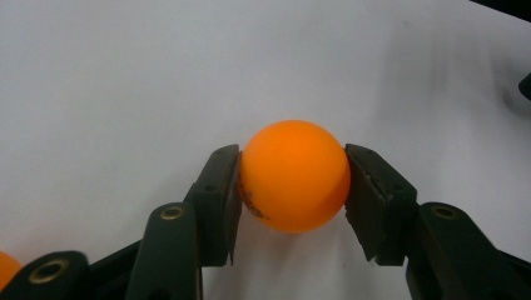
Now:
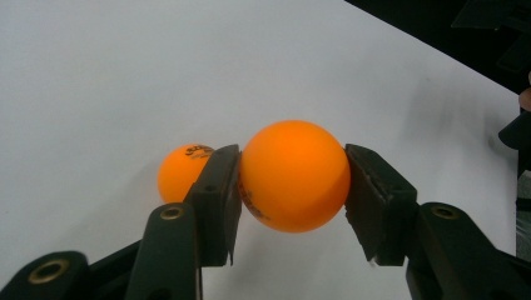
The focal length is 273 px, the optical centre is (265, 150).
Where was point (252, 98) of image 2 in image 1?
[126, 102]
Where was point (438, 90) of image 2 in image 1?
[422, 35]
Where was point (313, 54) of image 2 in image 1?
[234, 15]
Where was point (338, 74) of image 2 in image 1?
[273, 38]
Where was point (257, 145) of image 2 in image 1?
moved
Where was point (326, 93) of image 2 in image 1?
[253, 70]
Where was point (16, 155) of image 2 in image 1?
out of view
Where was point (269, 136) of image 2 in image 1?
moved
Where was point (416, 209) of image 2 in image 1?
on the gripper
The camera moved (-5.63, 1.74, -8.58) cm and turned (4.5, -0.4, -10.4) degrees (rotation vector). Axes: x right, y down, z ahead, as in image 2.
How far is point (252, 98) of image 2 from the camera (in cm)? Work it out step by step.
Same point in image 1: (126, 102)
Lens distortion: small
Corrected for the turn = (126, 102) rotated by (-4.5, 0.4, 10.4) degrees = (139, 100)
Shift in x = 139 - 252 = -113 px
Pixels from centre = 139 - 265 = -126 px
Depth = (focal length * move right - pixels from centre * move ahead) / shift = (273 * (-5.63) - (-126) * (-8.58)) / (-113) = (-1536.99 - 1081.08) / (-113) = -2618.07 / (-113) = 23.2 cm
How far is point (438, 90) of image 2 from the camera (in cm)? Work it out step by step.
Same point in image 1: (422, 35)
Lens distortion: small
Corrected for the turn = (422, 35) rotated by (-4.5, 0.4, 10.4) degrees = (436, 88)
Shift in x = 436 - 438 = -2 px, too small to triangulate
Depth ≈ 31.3 cm
